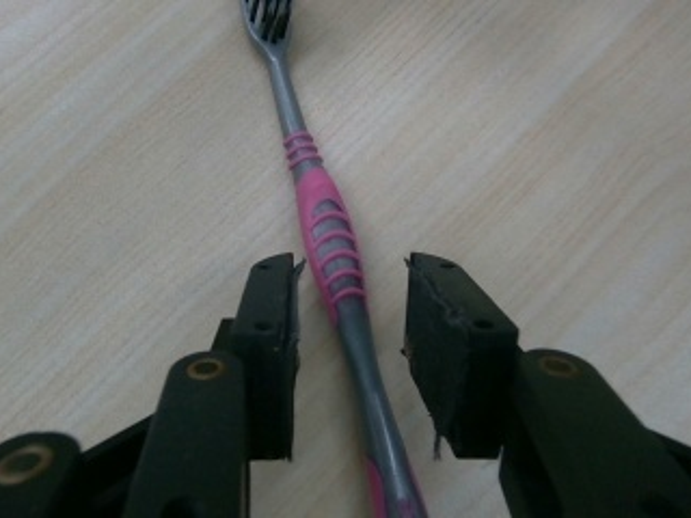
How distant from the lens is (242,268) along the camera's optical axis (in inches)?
4.86

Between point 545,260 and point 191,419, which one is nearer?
point 191,419

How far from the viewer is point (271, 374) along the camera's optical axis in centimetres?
7.2

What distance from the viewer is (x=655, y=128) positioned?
5.28 inches

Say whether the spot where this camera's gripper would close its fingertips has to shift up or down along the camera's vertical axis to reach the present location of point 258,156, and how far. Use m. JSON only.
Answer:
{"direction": "up", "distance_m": 0.036}

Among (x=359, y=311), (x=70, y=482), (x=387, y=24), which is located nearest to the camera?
(x=70, y=482)

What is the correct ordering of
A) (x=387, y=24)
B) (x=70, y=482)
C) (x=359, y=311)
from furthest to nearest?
(x=387, y=24)
(x=359, y=311)
(x=70, y=482)

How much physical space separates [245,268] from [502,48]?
3.75 inches

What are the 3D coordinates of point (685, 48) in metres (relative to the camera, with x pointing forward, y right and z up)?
(0.138, 0.096, 0.059)

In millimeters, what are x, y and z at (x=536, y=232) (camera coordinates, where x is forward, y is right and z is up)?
(129, 51, 7)

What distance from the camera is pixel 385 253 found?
12.6 cm

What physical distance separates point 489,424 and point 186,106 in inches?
4.34

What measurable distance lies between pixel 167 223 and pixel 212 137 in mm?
27

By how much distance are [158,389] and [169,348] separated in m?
0.011

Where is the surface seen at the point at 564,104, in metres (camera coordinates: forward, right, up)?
(0.134, 0.061, 0.043)

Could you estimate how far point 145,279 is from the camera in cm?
12.2

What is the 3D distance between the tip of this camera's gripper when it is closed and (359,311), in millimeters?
6

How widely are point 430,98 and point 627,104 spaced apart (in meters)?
0.055

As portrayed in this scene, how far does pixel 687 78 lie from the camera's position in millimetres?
137

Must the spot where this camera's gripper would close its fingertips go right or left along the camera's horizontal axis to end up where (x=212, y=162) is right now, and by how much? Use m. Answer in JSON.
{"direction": "left", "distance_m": 0.039}

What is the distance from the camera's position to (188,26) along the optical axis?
132 millimetres

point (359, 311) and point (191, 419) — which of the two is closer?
point (191, 419)

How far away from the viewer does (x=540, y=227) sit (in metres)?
0.129

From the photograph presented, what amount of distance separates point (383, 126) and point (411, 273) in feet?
0.176

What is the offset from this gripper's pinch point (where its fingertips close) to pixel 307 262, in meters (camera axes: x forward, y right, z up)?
(0.009, -0.012, 0.007)

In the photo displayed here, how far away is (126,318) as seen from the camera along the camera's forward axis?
120 mm
